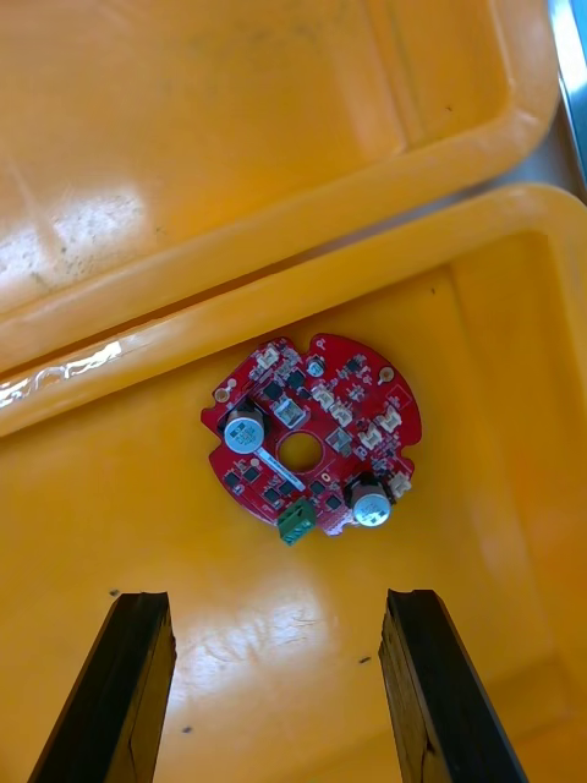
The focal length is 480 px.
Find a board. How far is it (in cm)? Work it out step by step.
Position in the image: (316, 434)
Endpoints: (210, 457), (418, 414)
Size in the image = √((418 − 210)² + (457 − 414)²) = 212 px
Physical size ≈ 9.2 cm
Distance = focal length × physical size ÷ size in the image = 480 × 9.2 ÷ 212 = 20.8 cm
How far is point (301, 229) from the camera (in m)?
0.136
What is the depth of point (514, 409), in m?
0.204
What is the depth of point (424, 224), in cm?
14.2
